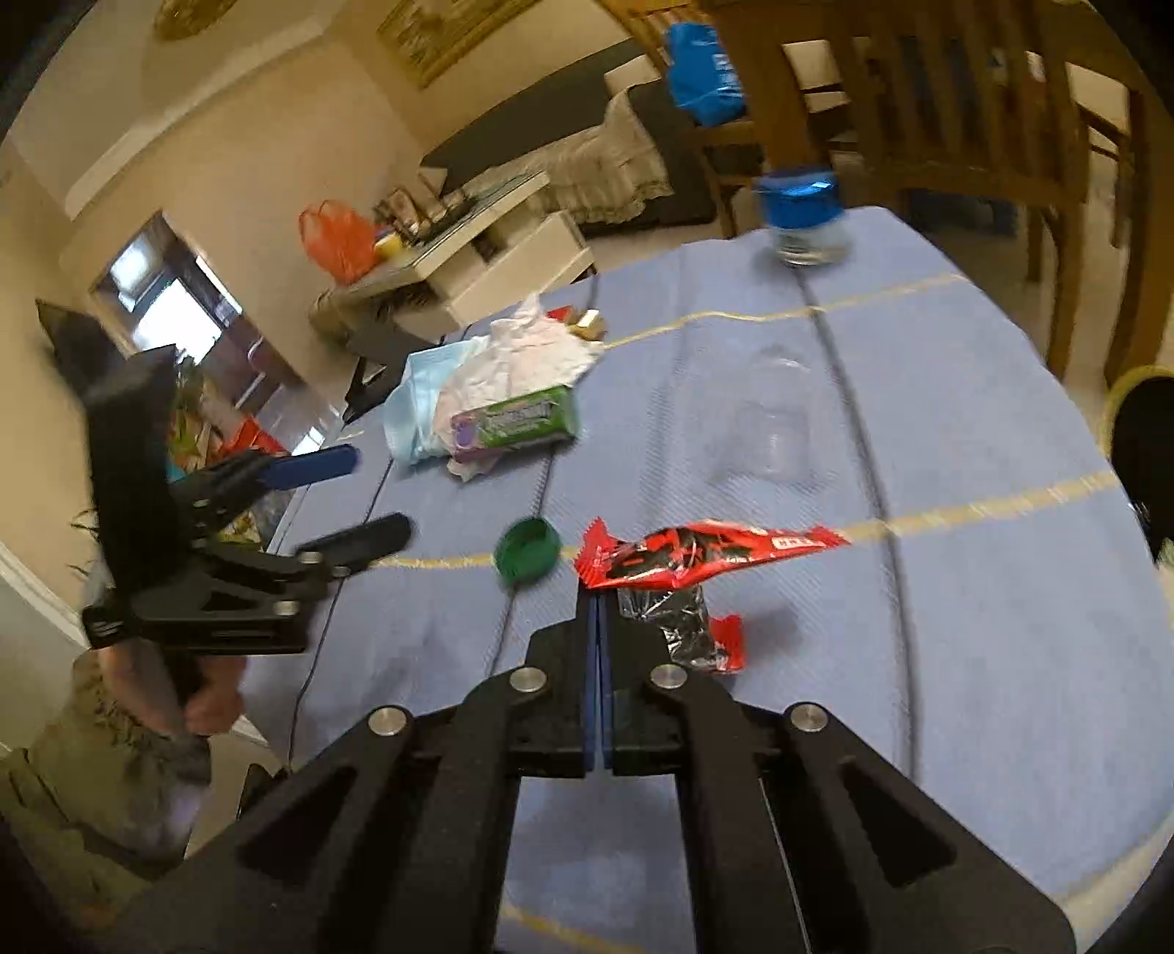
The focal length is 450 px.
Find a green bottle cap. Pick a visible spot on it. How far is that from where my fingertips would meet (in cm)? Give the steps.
Where the fingertips would meet: at (595, 597), depth ~ 12.9 cm
Green bottle cap: at (527, 551), depth ~ 21.6 cm
Forward = object depth - fingertip depth = 21.6 - 12.9 = 8.7 cm
Right of the fingertips ~ -3.3 cm
Down from the fingertips ~ 0.2 cm
Distance = sqrt(forward**2 + right**2 + down**2) = sqrt(8.7**2 + (-3.3)**2 + 0.2**2) = 9.3 cm
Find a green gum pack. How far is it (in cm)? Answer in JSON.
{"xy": [514, 426], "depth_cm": 25.8}
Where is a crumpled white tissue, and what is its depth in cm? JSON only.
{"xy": [529, 349], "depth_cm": 29.6}
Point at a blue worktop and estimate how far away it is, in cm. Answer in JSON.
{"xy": [918, 661], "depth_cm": 11.0}
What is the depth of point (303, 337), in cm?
269.1
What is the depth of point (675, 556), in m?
0.114
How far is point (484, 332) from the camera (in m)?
0.436
